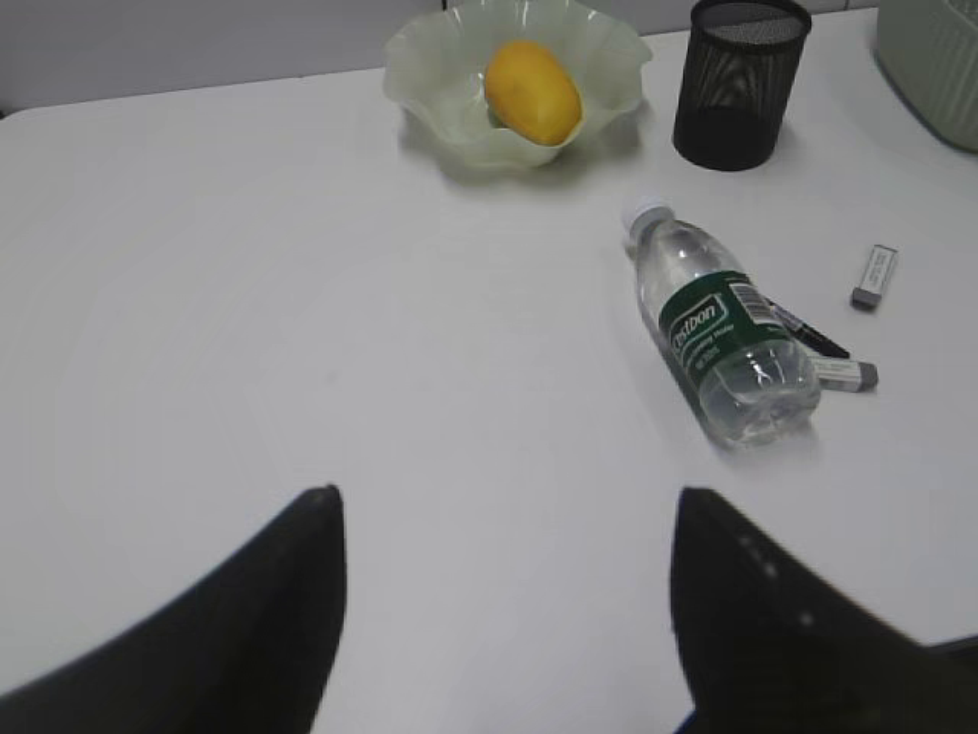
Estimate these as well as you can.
**Question:** Measured from the camera, is the bottle farther or closer than the mango?
**Answer:** closer

**Question:** Seen from the wrist camera, is moving the mango toward the bottle a move to the right or to the left?
**Answer:** right

**Question:** Is the width of the bottle under 8.5 centimeters? Reply YES or NO.
**Answer:** YES

**Question:** If the mango were slid to the bottle, which way would it move in the image, down or up?
**Answer:** down

